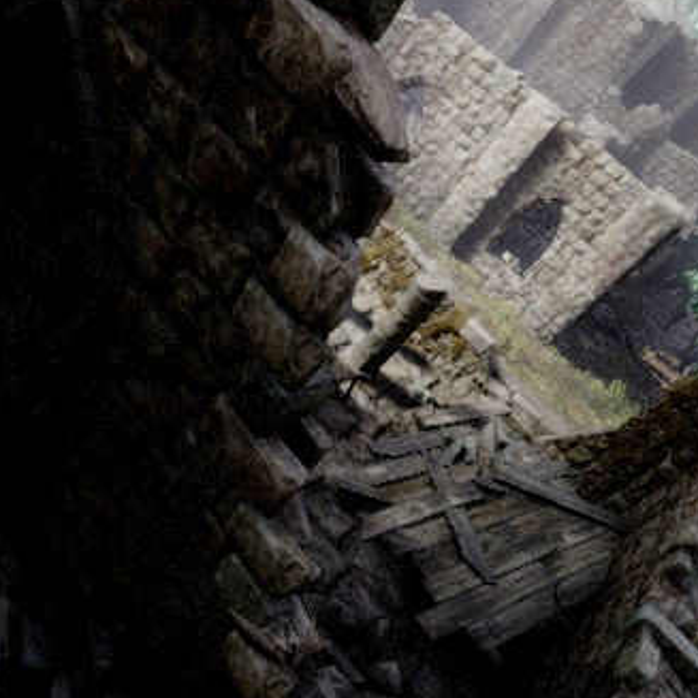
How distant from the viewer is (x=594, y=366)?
26935mm

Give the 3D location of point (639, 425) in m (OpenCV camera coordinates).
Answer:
(5.12, 1.43, 12.49)

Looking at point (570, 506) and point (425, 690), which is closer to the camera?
point (425, 690)

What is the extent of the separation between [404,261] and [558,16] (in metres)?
34.3

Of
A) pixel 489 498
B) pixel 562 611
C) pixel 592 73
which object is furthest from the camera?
pixel 592 73

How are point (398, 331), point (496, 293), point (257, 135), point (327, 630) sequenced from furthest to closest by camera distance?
point (496, 293) → point (398, 331) → point (327, 630) → point (257, 135)

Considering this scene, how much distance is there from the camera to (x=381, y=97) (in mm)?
3811

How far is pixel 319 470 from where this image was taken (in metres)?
9.70

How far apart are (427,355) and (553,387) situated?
974 cm

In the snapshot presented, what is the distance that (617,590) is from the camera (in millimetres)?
9357

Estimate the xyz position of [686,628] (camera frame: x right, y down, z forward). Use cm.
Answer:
(395, 333, 813)

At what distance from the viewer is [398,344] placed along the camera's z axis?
11.9 meters

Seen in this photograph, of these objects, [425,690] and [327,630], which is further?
[425,690]

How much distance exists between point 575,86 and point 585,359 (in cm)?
2191

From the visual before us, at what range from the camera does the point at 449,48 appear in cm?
2525

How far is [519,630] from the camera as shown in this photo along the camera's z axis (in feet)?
29.1

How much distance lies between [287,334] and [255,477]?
102cm

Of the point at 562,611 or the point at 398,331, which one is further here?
the point at 398,331

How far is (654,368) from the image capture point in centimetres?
3662

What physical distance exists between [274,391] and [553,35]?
4399 centimetres

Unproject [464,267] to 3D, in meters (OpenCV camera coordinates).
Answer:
(4.14, -2.85, 25.70)

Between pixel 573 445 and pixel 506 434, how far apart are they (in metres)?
1.56

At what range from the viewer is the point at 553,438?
13372 mm
